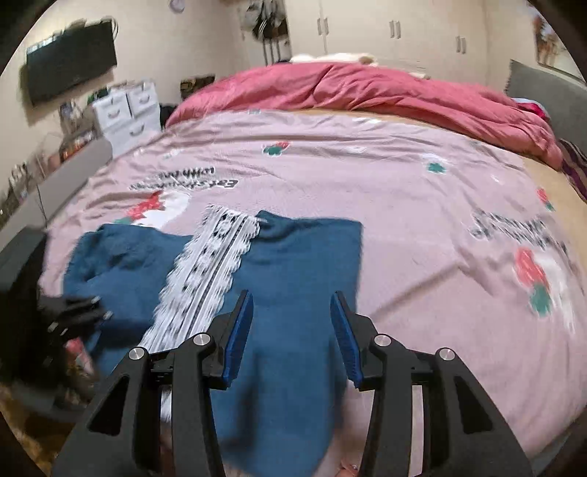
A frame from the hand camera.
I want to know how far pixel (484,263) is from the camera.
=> 17.1 centimeters
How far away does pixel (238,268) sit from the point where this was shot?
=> 19.5 centimeters
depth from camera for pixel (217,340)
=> 7.5 centimeters
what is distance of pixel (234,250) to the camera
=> 20.0 centimeters
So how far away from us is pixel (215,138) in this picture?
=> 49.3 centimeters
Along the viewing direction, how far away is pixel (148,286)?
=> 19.4 centimeters
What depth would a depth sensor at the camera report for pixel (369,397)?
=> 11.9 centimeters
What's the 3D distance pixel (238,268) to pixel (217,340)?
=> 12.2 centimeters
